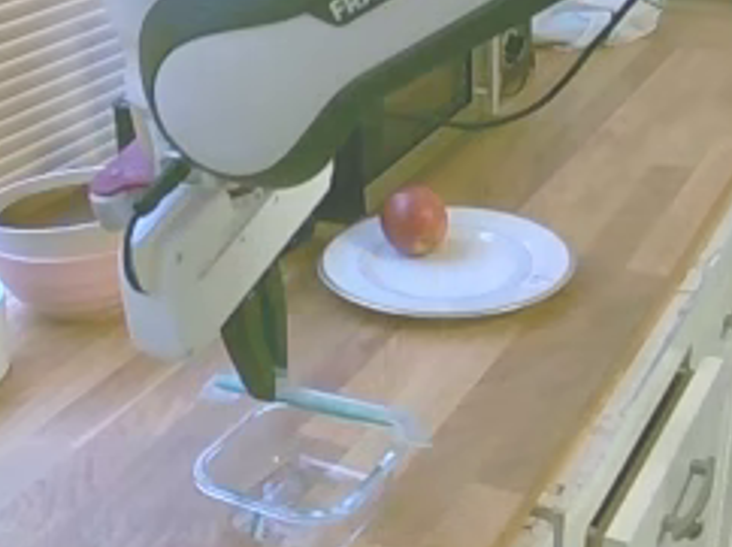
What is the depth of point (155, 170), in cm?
65.8
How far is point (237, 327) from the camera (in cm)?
73.3
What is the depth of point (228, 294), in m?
0.676
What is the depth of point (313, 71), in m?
0.474
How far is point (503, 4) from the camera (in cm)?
43.6
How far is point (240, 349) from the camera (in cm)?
74.9
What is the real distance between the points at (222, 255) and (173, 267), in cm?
4.9
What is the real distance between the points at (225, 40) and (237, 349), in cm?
30.4
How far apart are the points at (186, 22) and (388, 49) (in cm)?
8.7
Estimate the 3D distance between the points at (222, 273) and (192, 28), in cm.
20.6
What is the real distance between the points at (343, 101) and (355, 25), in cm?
3.3
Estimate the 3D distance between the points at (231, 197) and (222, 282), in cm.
4.8
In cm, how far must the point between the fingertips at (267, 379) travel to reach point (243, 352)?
3.6
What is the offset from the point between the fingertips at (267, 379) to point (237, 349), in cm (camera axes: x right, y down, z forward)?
-1.9, -2.1, -2.7
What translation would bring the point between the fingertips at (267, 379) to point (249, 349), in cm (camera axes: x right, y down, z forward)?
-1.1, -2.1, -3.3
